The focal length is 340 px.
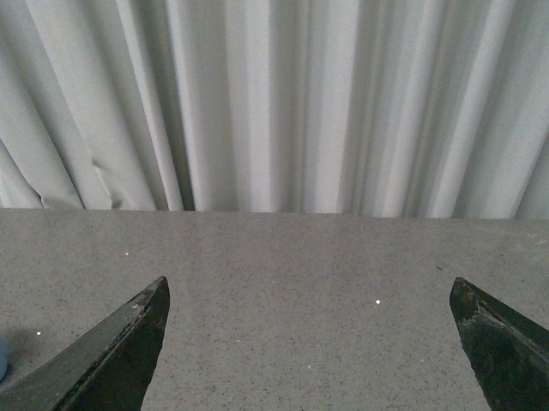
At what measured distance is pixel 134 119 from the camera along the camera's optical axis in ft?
2.027

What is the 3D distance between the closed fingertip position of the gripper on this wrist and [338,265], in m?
0.456

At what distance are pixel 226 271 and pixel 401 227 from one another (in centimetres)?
33.3

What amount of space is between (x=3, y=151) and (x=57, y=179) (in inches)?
3.81

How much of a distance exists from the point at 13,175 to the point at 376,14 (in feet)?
2.381

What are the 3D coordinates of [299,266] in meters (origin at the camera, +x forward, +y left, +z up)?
(0.541, -0.039, -0.090)

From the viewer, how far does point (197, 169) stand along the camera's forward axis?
2.136ft

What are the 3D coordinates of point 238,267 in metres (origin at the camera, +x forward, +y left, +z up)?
(0.540, 0.058, -0.092)

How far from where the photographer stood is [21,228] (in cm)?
64.0

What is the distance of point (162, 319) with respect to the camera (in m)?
0.094

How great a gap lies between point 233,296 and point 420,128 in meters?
0.435

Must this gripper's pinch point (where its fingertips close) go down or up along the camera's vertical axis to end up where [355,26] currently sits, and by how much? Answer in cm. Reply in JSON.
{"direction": "up", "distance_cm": 30.4}

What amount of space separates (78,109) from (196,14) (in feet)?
0.837

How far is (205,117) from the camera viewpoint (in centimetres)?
61.2

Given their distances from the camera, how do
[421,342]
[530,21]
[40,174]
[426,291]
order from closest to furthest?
[421,342]
[426,291]
[530,21]
[40,174]

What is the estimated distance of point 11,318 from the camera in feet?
1.490

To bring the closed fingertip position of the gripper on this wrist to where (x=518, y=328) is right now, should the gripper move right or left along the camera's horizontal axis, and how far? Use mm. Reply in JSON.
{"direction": "right", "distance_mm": 47}

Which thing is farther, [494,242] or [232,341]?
[494,242]

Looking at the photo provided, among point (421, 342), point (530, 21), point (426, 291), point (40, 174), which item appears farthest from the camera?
point (40, 174)

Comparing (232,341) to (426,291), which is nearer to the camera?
(232,341)

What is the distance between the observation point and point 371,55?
0.579m

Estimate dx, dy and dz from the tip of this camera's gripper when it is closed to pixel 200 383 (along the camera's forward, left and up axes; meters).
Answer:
(0.273, 0.090, -0.169)

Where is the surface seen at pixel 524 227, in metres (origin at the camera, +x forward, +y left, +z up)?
(0.630, -0.465, -0.033)

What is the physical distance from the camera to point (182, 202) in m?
0.710

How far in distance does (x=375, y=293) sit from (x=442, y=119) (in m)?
0.355

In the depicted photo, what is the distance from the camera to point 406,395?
36.0 centimetres

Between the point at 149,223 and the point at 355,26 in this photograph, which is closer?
the point at 355,26
